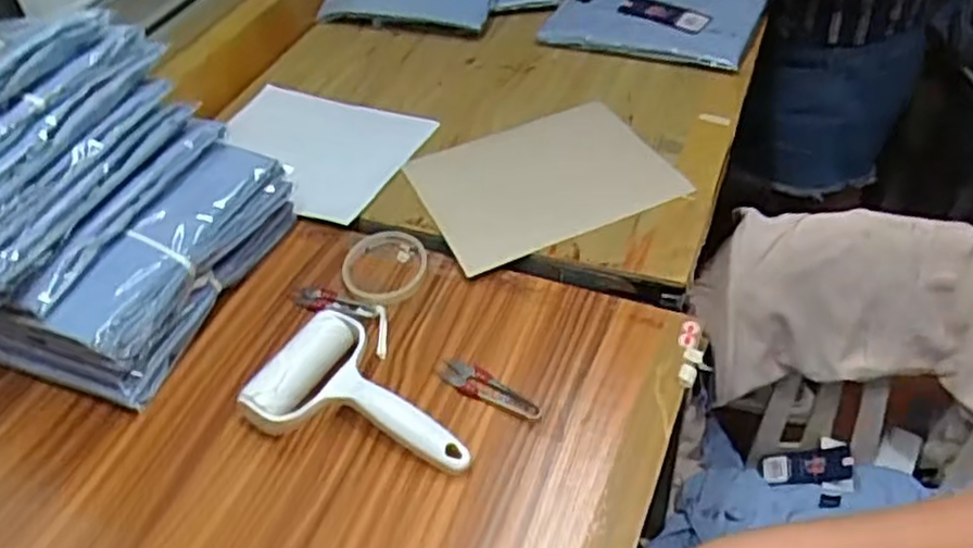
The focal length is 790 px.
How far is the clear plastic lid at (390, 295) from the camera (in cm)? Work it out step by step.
Edges: (341, 268), (427, 268)
True size ≈ 8.4 cm
Size in pixels = 427 - 341 = 86 px
Distance from the camera = focal length × true size / size in pixels = 790 × 8.4 / 86 = 77.2 cm
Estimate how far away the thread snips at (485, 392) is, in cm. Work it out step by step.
Edges: (440, 368), (541, 411)
True size ≈ 9.2 cm
Size in pixels = √((541 - 440)² + (411 - 368)²) = 110 px
Distance from the camera = focal length × true size / size in pixels = 790 × 9.2 / 110 = 66.1 cm
